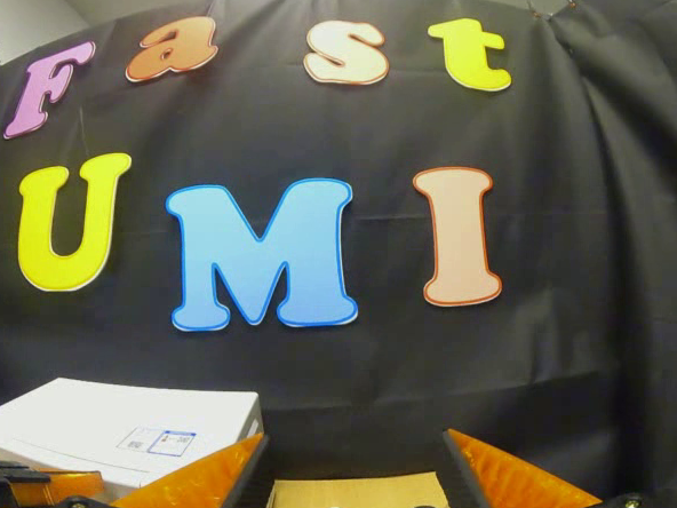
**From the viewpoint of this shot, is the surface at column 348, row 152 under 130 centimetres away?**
Yes

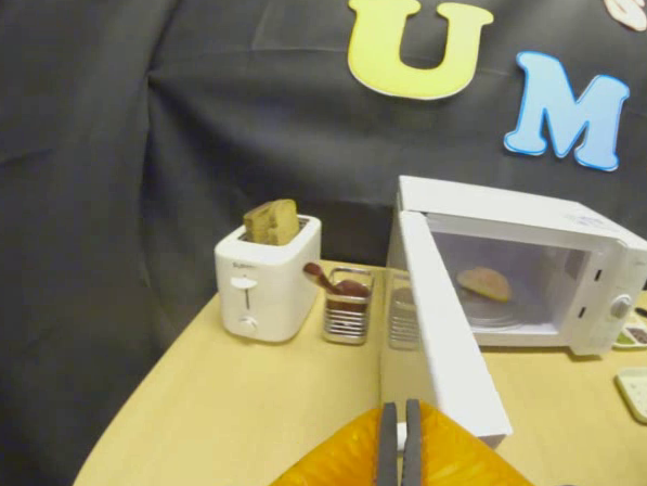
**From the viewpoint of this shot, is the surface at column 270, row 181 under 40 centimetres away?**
No

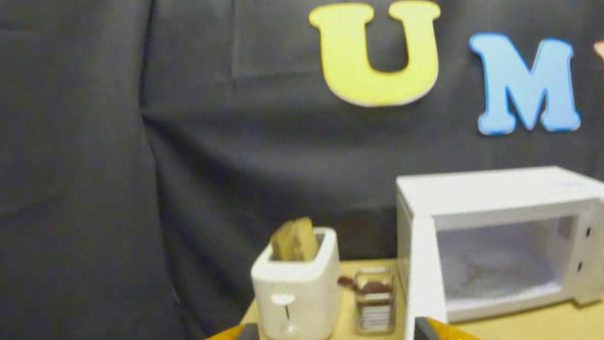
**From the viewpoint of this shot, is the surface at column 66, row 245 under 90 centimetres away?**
Yes

